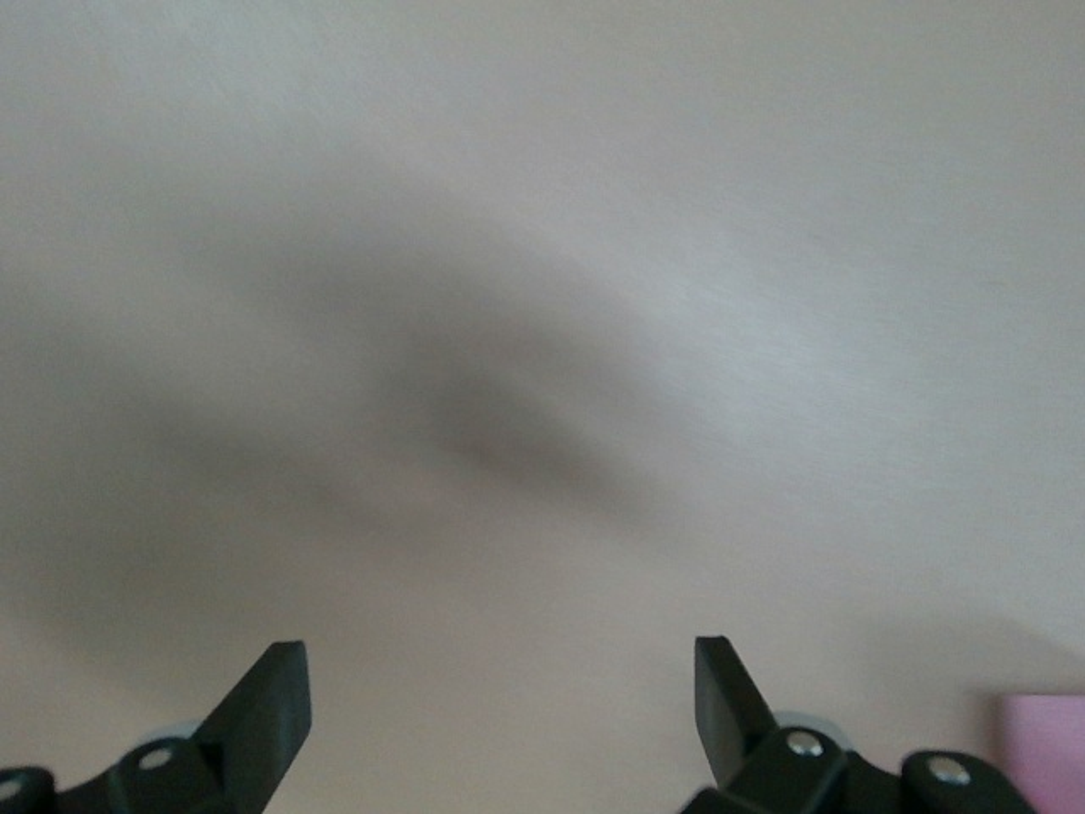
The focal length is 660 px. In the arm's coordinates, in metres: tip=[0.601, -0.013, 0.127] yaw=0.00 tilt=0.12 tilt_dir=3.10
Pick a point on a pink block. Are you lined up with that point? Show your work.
Pink block: at (1041, 724)
Going straight down, the gripper lands at: (554, 511)
Gap right in the picture ~ 0.210 m
Gap up in the picture ~ -0.093 m
Picture right, in the arm's axes = (cos(yaw), sin(yaw)) = (cos(0.00), sin(0.00)) = (1.000, 0.000)
Picture up, in the arm's axes = (-sin(yaw), cos(yaw)) = (0.000, 1.000)
Move = gap right * picture right + gap up * picture up = 0.210 * (1.000, 0.000) + (-0.093) * (0.000, 1.000) = (0.210, -0.093) m
Target = tip + move = (0.601, -0.013) + (0.210, -0.093) = (0.811, -0.106) m
Distance to move = sqrt(0.210**2 + (-0.093)**2) = 0.230 m
Lined up (within 0.02 m)? 0.230 >= 0.02, so no
